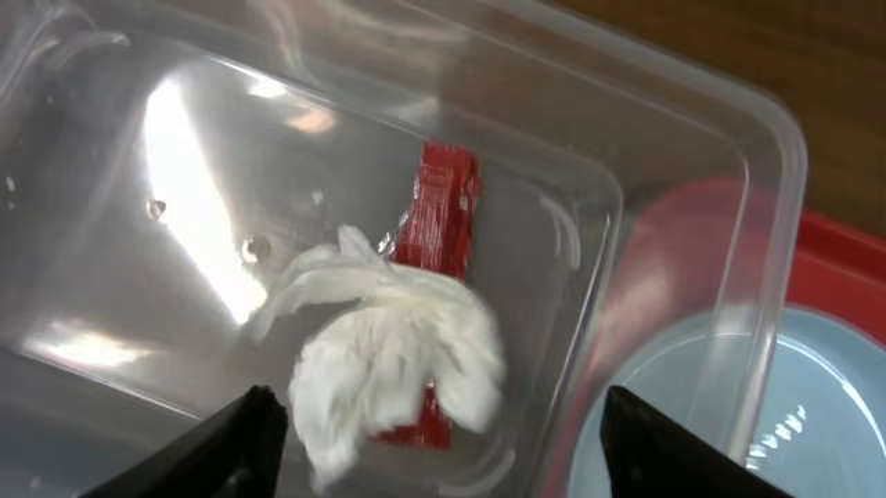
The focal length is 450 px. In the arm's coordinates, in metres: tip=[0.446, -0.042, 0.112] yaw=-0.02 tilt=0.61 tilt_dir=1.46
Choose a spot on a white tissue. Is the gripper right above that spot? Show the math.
White tissue: pixel (417, 336)
Where the gripper would land: (427, 363)
Error right in the image: about -0.004 m
Error up in the image: about 0.011 m
Image right, in the arm's axes = (cos(yaw), sin(yaw)) = (cos(-0.02), sin(-0.02)) = (1.000, -0.020)
Image up, in the arm's axes = (-sin(yaw), cos(yaw)) = (0.020, 1.000)
Move = error right * image right + error up * image up = -0.004 * (1.000, -0.020) + 0.011 * (0.020, 1.000) = (-0.004, 0.011) m
Target = tip + move = (0.446, -0.042) + (-0.004, 0.011) = (0.442, -0.031) m
Distance to move = sqrt((-0.004)^2 + 0.011^2) = 0.012 m
Lined up (within 0.02 m)? 0.012 < 0.02, so yes
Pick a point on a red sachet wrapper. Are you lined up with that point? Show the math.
Red sachet wrapper: pixel (432, 248)
Where the gripper would land: (427, 363)
Error right in the image: about 0.002 m
Error up in the image: about 0.049 m
Image right, in the arm's axes = (cos(yaw), sin(yaw)) = (cos(-0.02), sin(-0.02)) = (1.000, -0.020)
Image up, in the arm's axes = (-sin(yaw), cos(yaw)) = (0.020, 1.000)
Move = error right * image right + error up * image up = 0.002 * (1.000, -0.020) + 0.049 * (0.020, 1.000) = (0.003, 0.049) m
Target = tip + move = (0.446, -0.042) + (0.003, 0.049) = (0.449, 0.007) m
Distance to move = sqrt(0.003^2 + 0.049^2) = 0.049 m
Lined up (within 0.02 m)? 0.049 >= 0.02, so no
